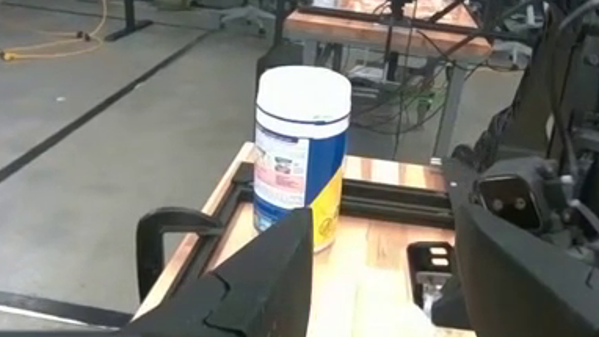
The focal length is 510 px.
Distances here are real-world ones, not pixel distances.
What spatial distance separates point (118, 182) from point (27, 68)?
1.708 meters

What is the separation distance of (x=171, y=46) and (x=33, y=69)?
41.27 inches

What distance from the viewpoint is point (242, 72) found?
12.241ft

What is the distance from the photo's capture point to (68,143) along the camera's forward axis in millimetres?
2638

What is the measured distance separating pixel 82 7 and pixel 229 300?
5.352 meters

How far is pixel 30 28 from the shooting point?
4.241 m

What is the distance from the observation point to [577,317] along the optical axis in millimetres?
60

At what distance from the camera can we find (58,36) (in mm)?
4119

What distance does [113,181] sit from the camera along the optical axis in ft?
7.767

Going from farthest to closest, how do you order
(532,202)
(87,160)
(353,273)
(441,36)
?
(87,160) → (441,36) → (353,273) → (532,202)

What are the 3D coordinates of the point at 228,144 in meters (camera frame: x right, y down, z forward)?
(-0.371, -0.128, 2.747)

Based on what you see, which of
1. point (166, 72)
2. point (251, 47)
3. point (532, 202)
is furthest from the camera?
point (251, 47)

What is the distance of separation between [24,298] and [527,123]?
5.501ft

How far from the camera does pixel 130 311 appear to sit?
1.689 m

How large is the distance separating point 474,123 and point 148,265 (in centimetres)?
270.7

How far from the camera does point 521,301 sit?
0.247 feet

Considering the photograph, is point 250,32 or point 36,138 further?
point 250,32

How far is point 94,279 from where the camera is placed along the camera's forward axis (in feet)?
5.927

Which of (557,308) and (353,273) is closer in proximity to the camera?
(557,308)

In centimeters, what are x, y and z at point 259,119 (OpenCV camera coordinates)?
(-4.3, -5.5, 57.6)

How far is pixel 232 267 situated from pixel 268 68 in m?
2.515

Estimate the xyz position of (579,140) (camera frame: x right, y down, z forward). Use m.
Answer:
(0.209, -0.021, 0.361)

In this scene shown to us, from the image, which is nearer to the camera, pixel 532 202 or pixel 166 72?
pixel 532 202
